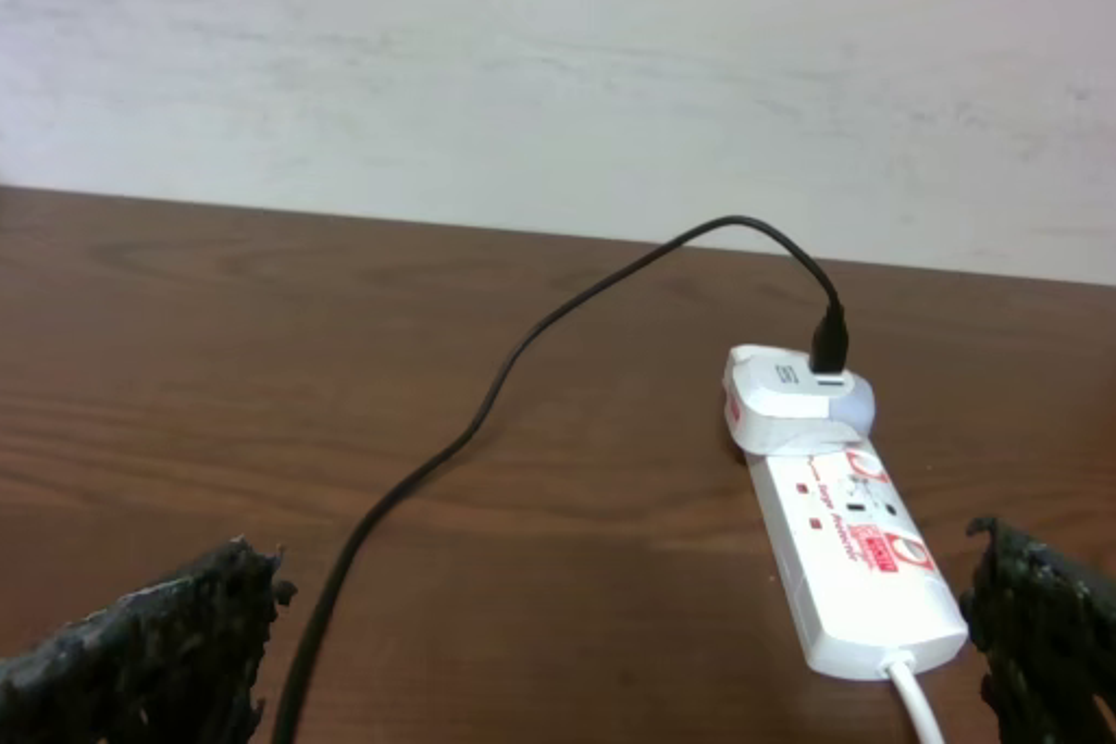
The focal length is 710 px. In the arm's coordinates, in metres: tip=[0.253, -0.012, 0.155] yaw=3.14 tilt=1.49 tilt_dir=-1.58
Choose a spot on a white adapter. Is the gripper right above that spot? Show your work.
White adapter: at (879, 623)
Going straight down, the gripper lands: below the picture
Error right in the picture ~ 0.117 m
Error up in the picture ~ 0.119 m
Picture right, in the arm's axes = (cos(yaw), sin(yaw)) = (cos(3.14), sin(3.14)) = (-1.000, 0.002)
Picture up, in the arm's axes = (-sin(yaw), cos(yaw)) = (-0.002, -1.000)
Move = error right * picture right + error up * picture up = 0.117 * (-1.000, 0.002) + 0.119 * (-0.002, -1.000) = (-0.117, -0.119) m
Goal = tip + move = (0.253, -0.012) + (-0.117, -0.119) = (0.136, -0.131) m
Length of the move = sqrt((-0.117)**2 + (-0.119)**2) = 0.167 m
Lined up (within 0.02 m)? 0.167 >= 0.02, so no
